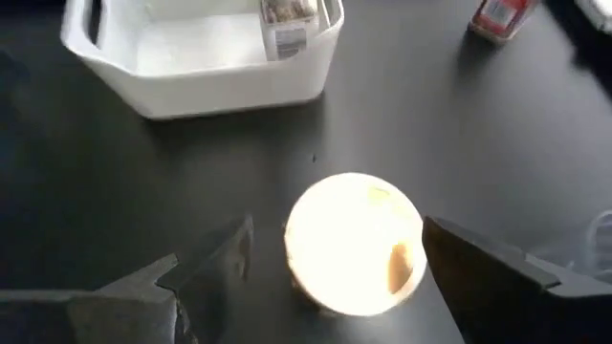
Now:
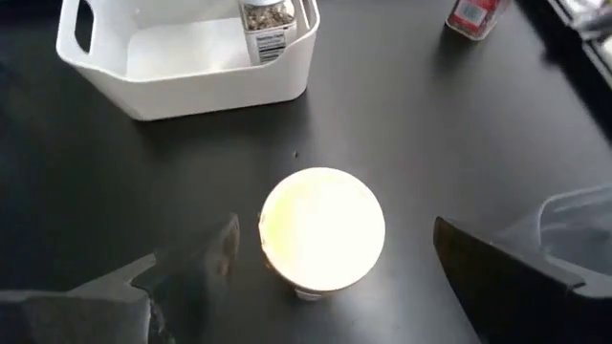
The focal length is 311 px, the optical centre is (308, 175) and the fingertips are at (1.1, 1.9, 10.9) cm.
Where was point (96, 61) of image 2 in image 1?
[106, 55]
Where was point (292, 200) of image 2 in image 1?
[315, 211]
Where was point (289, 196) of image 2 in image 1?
[312, 207]
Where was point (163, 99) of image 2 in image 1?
[176, 96]
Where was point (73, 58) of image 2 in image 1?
[82, 51]
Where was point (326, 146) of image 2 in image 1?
[344, 150]
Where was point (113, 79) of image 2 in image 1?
[123, 74]
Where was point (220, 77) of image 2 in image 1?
[235, 74]
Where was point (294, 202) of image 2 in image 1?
[318, 213]
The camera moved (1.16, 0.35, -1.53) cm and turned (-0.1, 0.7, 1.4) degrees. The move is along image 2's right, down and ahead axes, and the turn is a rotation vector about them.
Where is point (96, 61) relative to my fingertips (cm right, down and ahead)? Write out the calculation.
Same point in image 1: (106, 55)
Lens distortion: small
Without the rotation = (106, 55) rotated by (0.1, -0.7, -1.4) degrees = (98, 58)
Shift in y = 58 - 61 = -3 px, too small to triangulate
Depth by eye ~ 25.9 cm
Right of the camera ~ -17.9 cm
Down from the camera ~ -9.6 cm
From the fingertips = (right, down, depth) - fingertips = (-17.9, -9.6, 25.9) - (1.1, 1.9, 10.9) = (-19.0, -11.5, 15.0) cm
Between the fingers? no
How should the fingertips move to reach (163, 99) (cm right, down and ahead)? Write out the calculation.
Same point in image 1: (176, 96)
Lens distortion: small
Without the rotation = (176, 96) rotated by (0.1, -0.7, -1.4) degrees = (170, 98)
Shift in x = 170 - 163 = 7 px, too small to triangulate
Depth by eye ~ 26.7 cm
Right of the camera = (x - centre x) * depth / focal length = (163 - 308) * 26.7 / 311 = -12.4 cm
Down from the camera = (y - centre y) * depth / focal length = (99 - 175) * 26.7 / 311 = -6.5 cm
From the fingertips = (right, down, depth) - fingertips = (-12.4, -6.5, 26.7) - (1.1, 1.9, 10.9) = (-13.5, -8.4, 15.8) cm
Between the fingers? no
